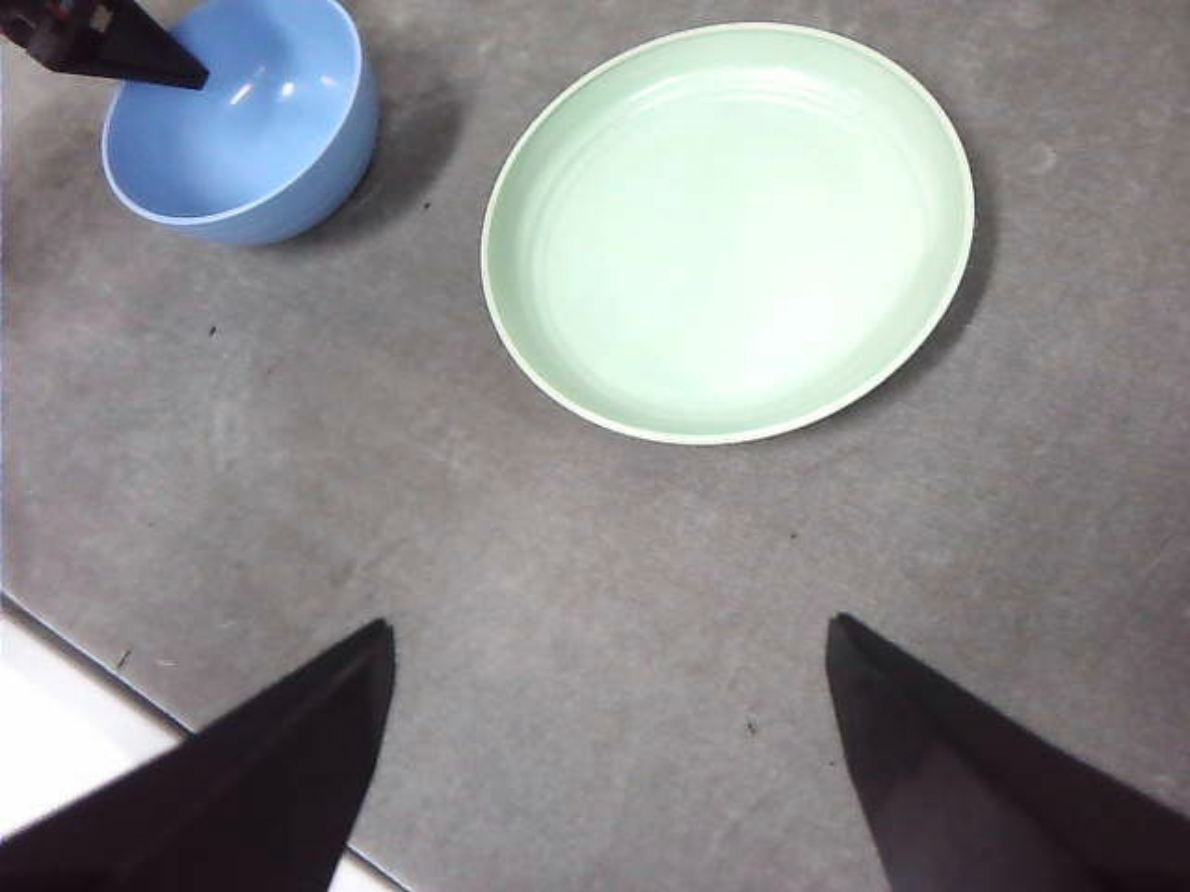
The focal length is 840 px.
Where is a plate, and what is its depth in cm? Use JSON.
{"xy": [726, 223], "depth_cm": 36.9}
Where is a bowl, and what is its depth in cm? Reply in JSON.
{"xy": [242, 131], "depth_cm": 45.0}
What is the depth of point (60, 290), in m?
0.45
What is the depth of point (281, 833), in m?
0.09
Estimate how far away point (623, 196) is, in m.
0.38
